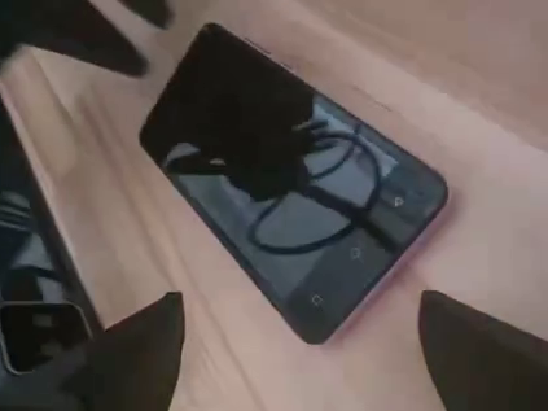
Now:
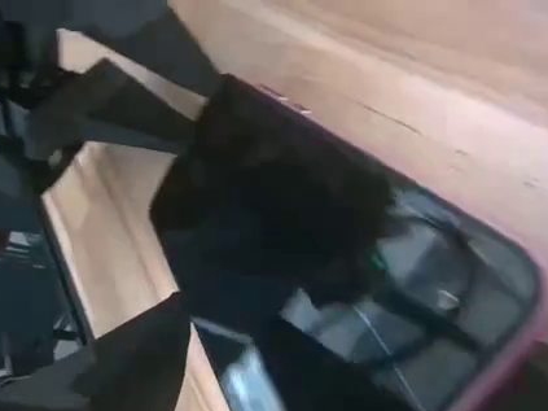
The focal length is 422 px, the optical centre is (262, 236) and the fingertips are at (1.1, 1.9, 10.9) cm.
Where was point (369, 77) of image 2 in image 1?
[364, 66]
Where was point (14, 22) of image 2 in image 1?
out of view
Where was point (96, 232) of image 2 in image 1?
[84, 181]
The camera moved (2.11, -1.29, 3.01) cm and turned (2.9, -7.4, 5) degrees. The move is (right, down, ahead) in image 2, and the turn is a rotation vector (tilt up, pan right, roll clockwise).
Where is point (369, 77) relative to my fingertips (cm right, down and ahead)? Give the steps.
Same point in image 1: (364, 66)
Lens distortion: small
Without the rotation = (364, 66) rotated by (-2.9, 7.4, -5) degrees = (406, 74)
Disparity in x = 406 - 369 = 37 px
Pixels from centre = 406 - 262 = 144 px
Depth = (focal length * move right - pixels from centre * move ahead) / disparity = (422 * 2.11 - 144 * 3.01) / 37 = (890.42 - 433.44) / 37 = 456.98 / 37 = 12.4 cm
Right of the camera = (x - centre x) * depth / focal length = (369 - 262) * 12.4 / 422 = 3.1 cm
Down from the camera = (y - centre y) * depth / focal length = (77 - 236) * 12.4 / 422 = -4.7 cm
From the fingertips = (right, down, depth) - fingertips = (3.1, -4.7, 12.4) - (1.1, 1.9, 10.9) = (2.0, -6.6, 1.5) cm
Between the fingers? no
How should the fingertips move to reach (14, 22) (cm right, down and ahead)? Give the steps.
Same point in image 1: out of view, so can't triangulate
Estimated depth ~ 15.8 cm
Right of the camera = (x - centre x) * depth / focal length = (14 - 262) * 15.8 / 422 = -9.3 cm
Down from the camera = (y - centre y) * depth / focal length = (22 - 236) * 15.8 / 422 = -8.0 cm
From the fingertips = (right, down, depth) - fingertips = (-9.3, -8.0, 15.8) - (1.1, 1.9, 10.9) = (-10.4, -9.9, 4.9) cm
Between the fingers? no
